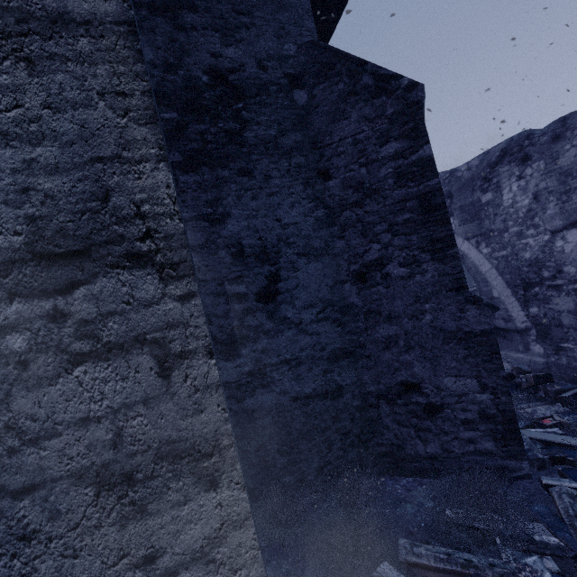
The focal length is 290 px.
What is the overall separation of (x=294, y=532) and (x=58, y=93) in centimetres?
425

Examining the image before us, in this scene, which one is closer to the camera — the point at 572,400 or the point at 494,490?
the point at 494,490

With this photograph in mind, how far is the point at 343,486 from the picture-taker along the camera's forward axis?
12.4ft

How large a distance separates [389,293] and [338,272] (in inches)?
29.0

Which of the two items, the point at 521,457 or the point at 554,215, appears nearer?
the point at 521,457

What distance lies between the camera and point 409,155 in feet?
12.0

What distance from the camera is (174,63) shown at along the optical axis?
3656 millimetres

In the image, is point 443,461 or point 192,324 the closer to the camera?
point 192,324

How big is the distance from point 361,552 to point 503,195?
19.3 ft

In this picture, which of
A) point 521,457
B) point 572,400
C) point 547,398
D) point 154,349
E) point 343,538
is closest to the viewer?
point 154,349

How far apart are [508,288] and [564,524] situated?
3929mm

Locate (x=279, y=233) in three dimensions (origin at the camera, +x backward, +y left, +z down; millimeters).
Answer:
(-3904, 116, -750)

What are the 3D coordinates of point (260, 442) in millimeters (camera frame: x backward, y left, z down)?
(-3686, 363, 1964)

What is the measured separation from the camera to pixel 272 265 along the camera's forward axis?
3.85m

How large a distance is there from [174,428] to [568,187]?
5978 mm

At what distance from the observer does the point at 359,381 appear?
4090mm

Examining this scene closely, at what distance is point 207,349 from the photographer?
125 cm

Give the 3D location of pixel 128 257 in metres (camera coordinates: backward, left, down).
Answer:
(-1.18, 0.66, -0.13)

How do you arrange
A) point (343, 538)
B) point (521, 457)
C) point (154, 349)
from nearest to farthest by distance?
point (154, 349)
point (343, 538)
point (521, 457)

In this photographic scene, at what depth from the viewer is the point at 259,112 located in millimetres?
3918

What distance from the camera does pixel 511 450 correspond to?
3.50 metres

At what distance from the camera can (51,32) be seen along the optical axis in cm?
115

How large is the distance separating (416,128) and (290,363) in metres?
3.39
